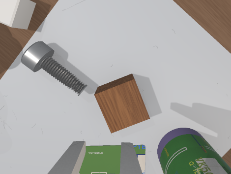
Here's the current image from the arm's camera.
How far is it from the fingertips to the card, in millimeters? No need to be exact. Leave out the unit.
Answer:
157
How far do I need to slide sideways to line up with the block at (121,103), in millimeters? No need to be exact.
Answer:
6 to the right
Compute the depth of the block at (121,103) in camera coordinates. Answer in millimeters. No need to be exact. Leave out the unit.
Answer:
169
